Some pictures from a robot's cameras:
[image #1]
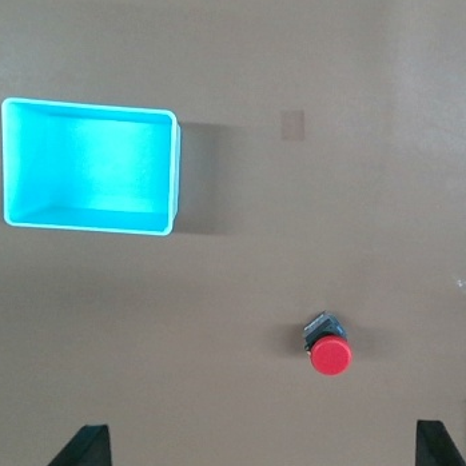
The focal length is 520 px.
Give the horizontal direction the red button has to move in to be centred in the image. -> Left.
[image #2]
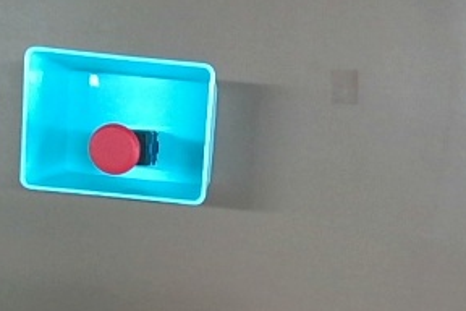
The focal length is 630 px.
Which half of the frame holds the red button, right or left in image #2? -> Left.
